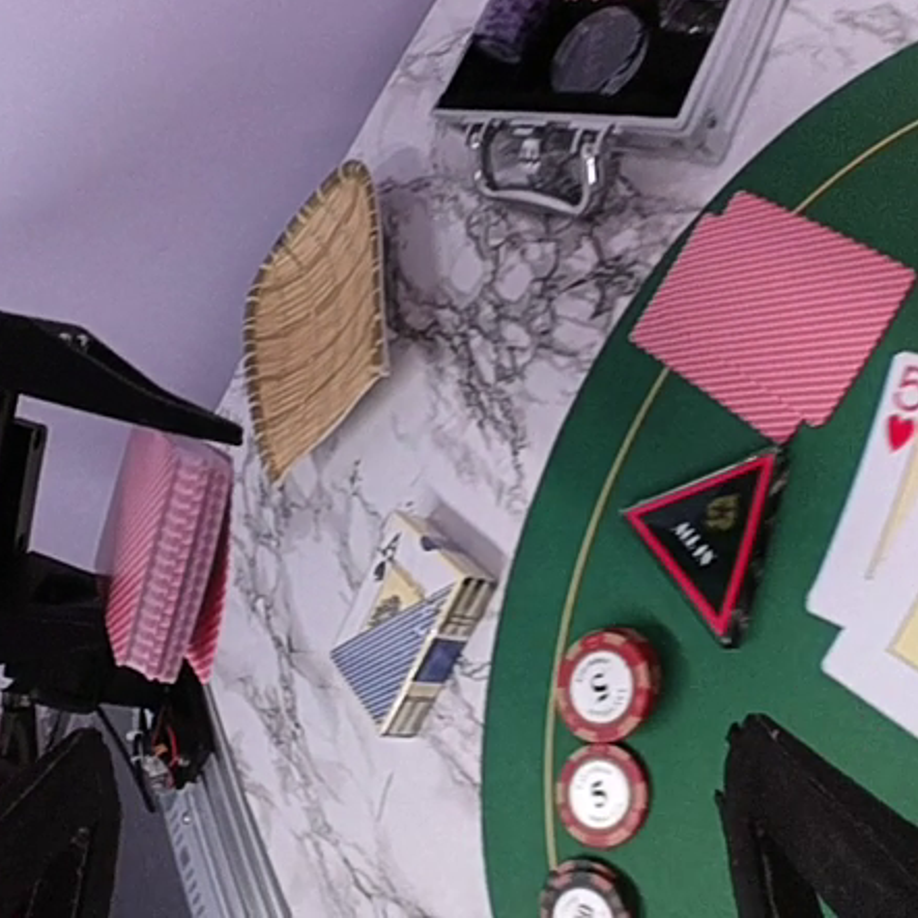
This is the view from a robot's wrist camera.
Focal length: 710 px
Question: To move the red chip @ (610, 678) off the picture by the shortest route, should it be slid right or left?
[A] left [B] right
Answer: [B] right

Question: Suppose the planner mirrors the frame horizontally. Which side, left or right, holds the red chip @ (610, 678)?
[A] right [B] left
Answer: [B] left

